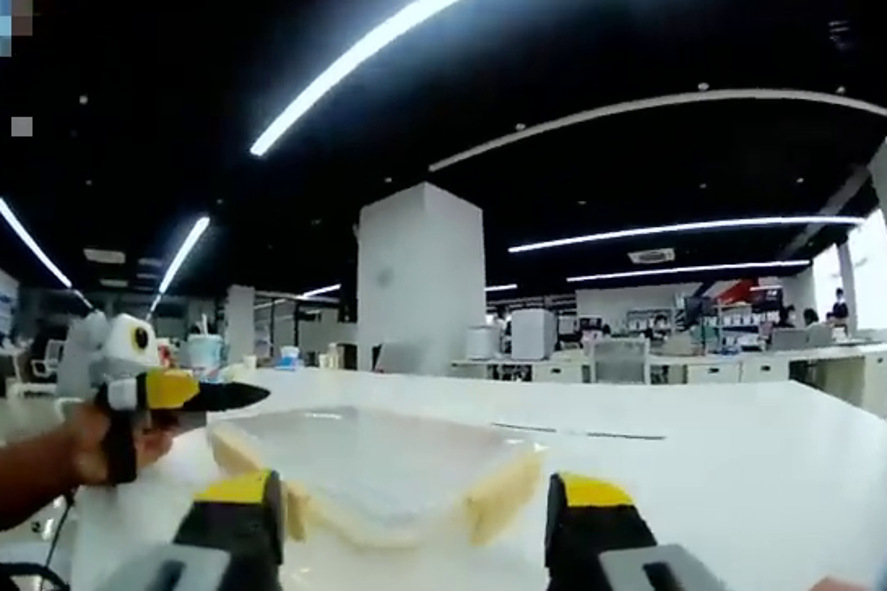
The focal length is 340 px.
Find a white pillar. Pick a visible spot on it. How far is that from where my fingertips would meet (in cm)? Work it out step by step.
Where the fingertips would meet: at (438, 469), depth: about 12.8 cm
White pillar: at (421, 244), depth: about 334.0 cm
Forward = object depth - fingertip depth = 334.0 - 12.8 = 321.2 cm
Right of the fingertips: about 10.9 cm
Down from the fingertips: about -91.0 cm
Straight-line distance = sqrt(forward^2 + right^2 + down^2) = sqrt(321.2^2 + 10.9^2 + (-91.0)^2) = 334.0 cm
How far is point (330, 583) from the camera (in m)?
0.148
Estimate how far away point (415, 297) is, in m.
3.354
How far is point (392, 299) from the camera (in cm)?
353.9
